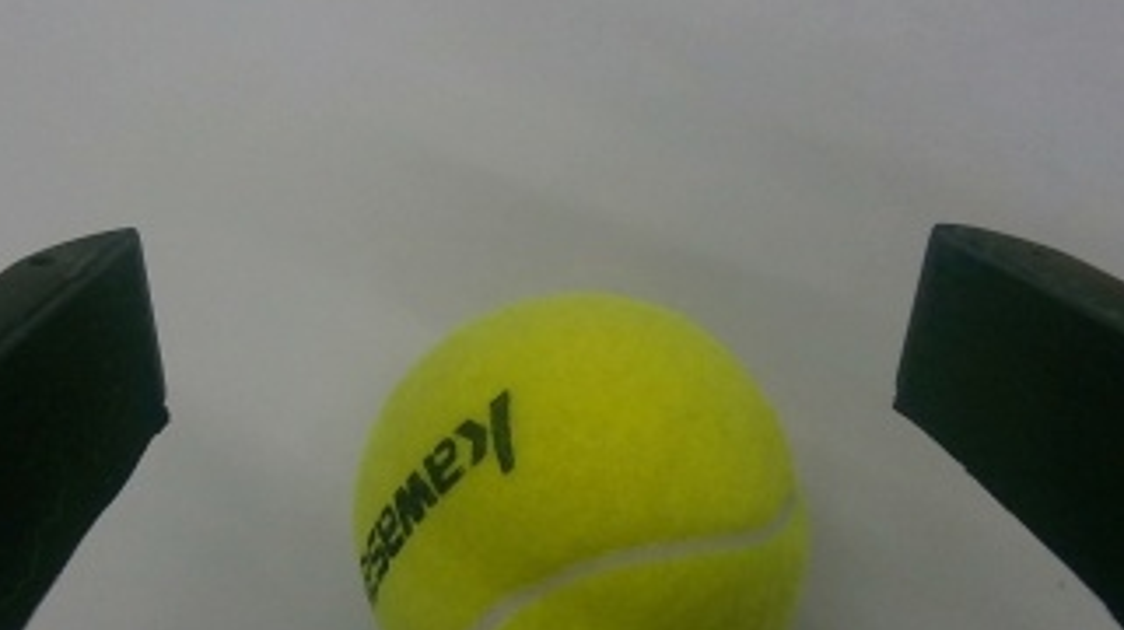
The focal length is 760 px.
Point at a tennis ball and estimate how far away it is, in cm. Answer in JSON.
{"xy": [583, 519], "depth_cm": 8.6}
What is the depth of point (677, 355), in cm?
10.0
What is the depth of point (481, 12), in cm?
19.5
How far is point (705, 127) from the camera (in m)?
0.173
